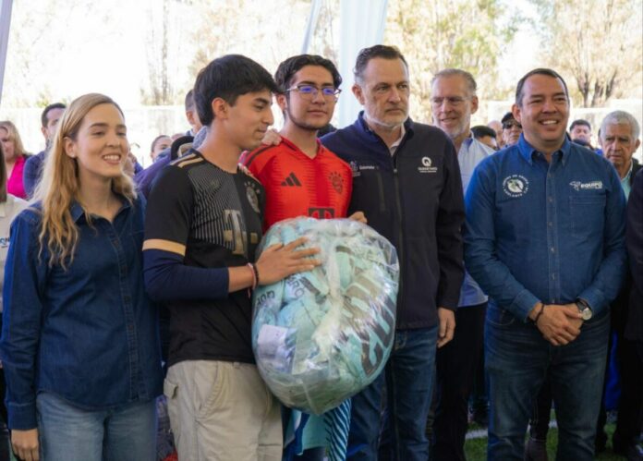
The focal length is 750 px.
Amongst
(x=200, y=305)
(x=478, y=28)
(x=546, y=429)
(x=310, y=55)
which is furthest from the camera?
(x=478, y=28)

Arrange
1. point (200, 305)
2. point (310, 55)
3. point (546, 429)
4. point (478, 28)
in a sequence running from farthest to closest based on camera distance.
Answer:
point (478, 28) > point (546, 429) > point (310, 55) > point (200, 305)

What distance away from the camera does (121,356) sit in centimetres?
251

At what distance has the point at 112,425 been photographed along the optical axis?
8.39ft

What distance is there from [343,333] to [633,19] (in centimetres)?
2884

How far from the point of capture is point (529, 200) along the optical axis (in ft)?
11.2

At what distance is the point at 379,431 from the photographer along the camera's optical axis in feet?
10.8

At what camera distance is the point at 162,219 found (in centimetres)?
236

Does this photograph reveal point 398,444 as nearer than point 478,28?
Yes

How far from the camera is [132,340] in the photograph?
8.34 feet

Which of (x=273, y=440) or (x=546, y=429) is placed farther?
(x=546, y=429)

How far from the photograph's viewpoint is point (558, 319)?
3.24 metres

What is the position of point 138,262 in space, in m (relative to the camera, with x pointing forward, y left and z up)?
(2.58, 0.63, -0.11)

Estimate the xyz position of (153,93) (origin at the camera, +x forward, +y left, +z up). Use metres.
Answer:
(19.36, 4.32, 3.52)

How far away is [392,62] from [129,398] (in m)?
1.79

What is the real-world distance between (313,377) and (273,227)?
550mm

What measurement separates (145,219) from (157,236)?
0.11 metres

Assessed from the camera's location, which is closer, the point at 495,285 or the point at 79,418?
the point at 79,418

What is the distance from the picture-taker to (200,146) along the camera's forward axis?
260cm

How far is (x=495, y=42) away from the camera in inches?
1023

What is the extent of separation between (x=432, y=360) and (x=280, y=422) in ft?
2.92

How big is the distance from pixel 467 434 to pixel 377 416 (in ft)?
6.65

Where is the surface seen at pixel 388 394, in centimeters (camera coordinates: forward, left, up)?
(331, -29, -72)
